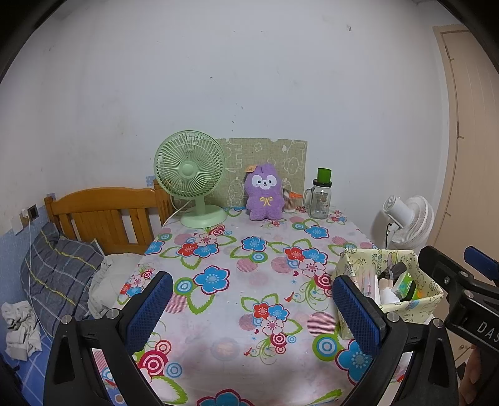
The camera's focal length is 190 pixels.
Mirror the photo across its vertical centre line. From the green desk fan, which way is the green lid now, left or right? Left
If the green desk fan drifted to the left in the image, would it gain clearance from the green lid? Yes
